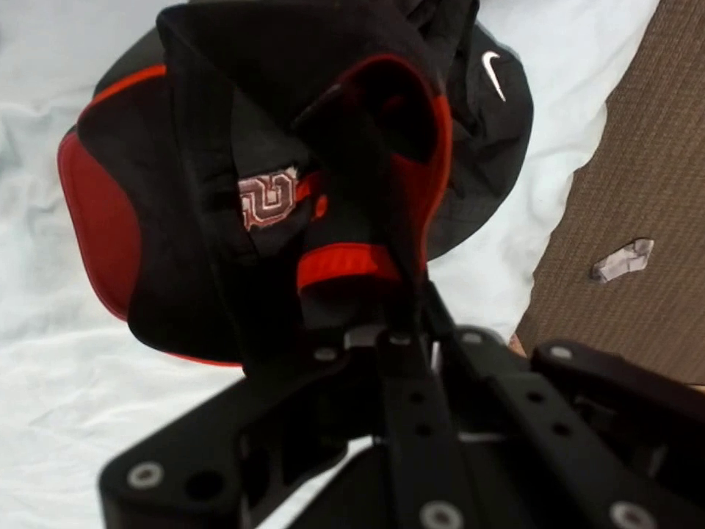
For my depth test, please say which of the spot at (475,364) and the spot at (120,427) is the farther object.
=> the spot at (120,427)
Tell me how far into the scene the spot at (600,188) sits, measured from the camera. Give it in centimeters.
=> 138.4 cm
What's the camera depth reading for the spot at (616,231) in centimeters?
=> 146.4 cm
